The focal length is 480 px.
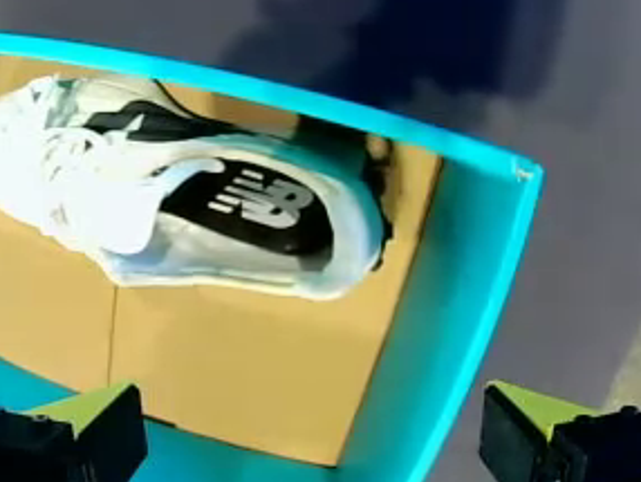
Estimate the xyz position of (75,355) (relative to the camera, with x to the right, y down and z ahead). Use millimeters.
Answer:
(-210, 101, 361)

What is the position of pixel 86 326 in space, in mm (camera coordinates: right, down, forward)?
(-192, 73, 354)

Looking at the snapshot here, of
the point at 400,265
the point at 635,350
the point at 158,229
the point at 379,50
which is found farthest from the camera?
the point at 635,350

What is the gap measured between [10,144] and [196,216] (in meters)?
0.13

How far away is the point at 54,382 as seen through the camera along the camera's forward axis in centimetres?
36.9

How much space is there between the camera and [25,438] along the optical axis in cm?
6.4

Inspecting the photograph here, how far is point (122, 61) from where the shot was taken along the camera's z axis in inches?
6.69

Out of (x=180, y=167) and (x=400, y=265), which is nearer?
(x=180, y=167)

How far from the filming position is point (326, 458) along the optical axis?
38.5 centimetres

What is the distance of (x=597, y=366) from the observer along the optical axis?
0.37 m

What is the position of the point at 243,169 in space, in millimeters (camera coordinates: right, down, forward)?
(-46, -42, 275)

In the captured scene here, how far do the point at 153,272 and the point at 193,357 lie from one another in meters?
0.15

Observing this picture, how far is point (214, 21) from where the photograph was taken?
0.964 ft

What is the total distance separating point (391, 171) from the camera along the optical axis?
0.32 metres

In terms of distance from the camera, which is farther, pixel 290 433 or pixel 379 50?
pixel 290 433

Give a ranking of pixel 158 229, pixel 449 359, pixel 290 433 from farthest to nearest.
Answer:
pixel 290 433 > pixel 158 229 > pixel 449 359

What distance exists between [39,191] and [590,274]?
1.321 feet

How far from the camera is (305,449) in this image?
382 mm

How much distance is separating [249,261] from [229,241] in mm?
23

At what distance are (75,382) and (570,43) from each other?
49.1cm

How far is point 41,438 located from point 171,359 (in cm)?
31.0

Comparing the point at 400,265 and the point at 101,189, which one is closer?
the point at 101,189

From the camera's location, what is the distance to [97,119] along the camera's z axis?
247 mm
